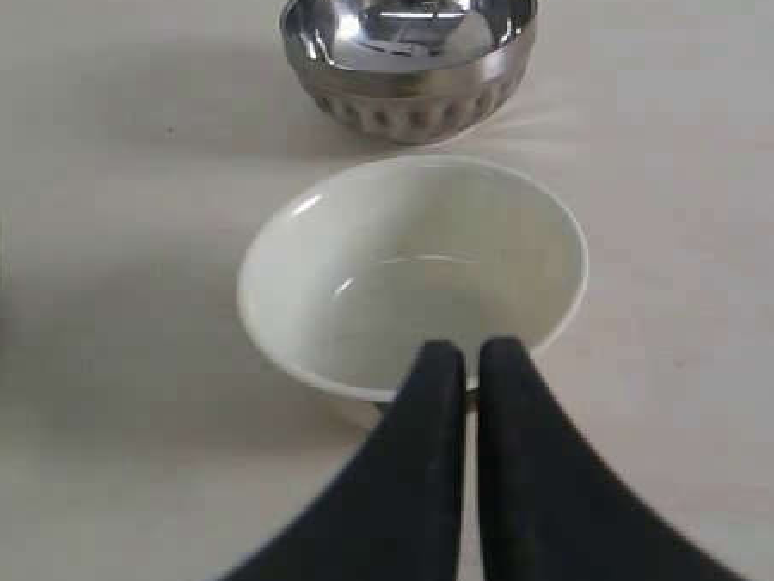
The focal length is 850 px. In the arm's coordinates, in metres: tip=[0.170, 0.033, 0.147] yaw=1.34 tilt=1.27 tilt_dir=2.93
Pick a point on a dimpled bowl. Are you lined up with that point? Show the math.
Dimpled bowl: pixel (408, 47)
Spot straight below the gripper: below the picture
Gap right in the picture ≈ -0.046 m
Gap up in the picture ≈ 0.360 m
Picture right, in the arm's axes = (cos(yaw), sin(yaw)) = (cos(1.34), sin(1.34)) = (0.229, 0.973)
Picture up, in the arm's axes = (-sin(yaw), cos(yaw)) = (-0.973, 0.229)
Move = gap right × picture right + gap up × picture up = -0.046 × (0.229, 0.973) + 0.360 × (-0.973, 0.229) = (-0.361, 0.038) m
Goal = tip + move = (0.170, 0.033) + (-0.361, 0.038) = (-0.191, 0.071) m
Distance to move = √((-0.361)² + 0.038²) = 0.363 m
Lined up (within 0.02 m)? 0.363 ≥ 0.02, so no
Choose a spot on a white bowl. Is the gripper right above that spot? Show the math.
White bowl: pixel (413, 270)
Spot straight below the gripper: below the picture
Gap right in the picture ≈ -0.035 m
Gap up in the picture ≈ 0.197 m
Picture right, in the arm's axes = (cos(yaw), sin(yaw)) = (cos(1.34), sin(1.34)) = (0.229, 0.973)
Picture up, in the arm's axes = (-sin(yaw), cos(yaw)) = (-0.973, 0.229)
Move = gap right × picture right + gap up × picture up = -0.035 × (0.229, 0.973) + 0.197 × (-0.973, 0.229) = (-0.200, 0.011) m
Goal = tip + move = (0.170, 0.033) + (-0.200, 0.011) = (-0.030, 0.044) m
Distance to move = √((-0.200)² + 0.011²) = 0.200 m
Lined up (within 0.02 m)? 0.200 ≥ 0.02, so no
